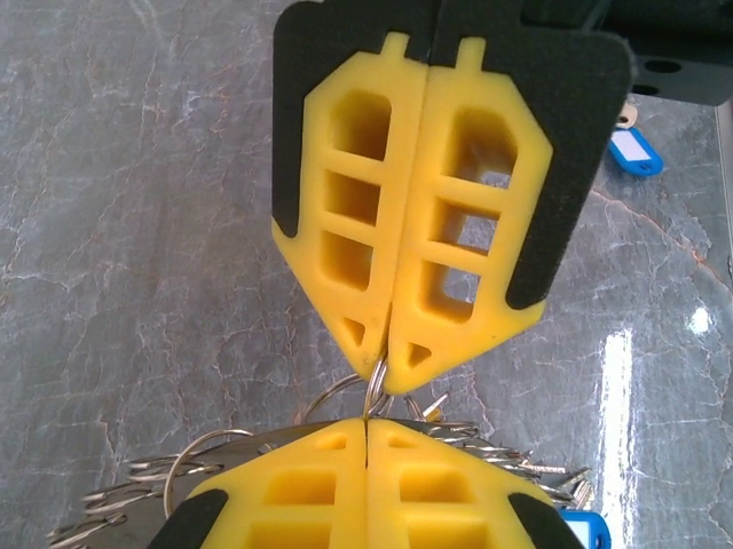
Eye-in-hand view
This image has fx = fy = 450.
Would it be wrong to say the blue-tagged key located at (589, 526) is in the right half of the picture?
no

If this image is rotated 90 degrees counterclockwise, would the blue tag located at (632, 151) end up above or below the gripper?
above

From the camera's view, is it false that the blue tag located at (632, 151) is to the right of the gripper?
no

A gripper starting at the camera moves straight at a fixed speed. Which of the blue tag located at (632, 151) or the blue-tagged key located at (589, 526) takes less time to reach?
the blue-tagged key

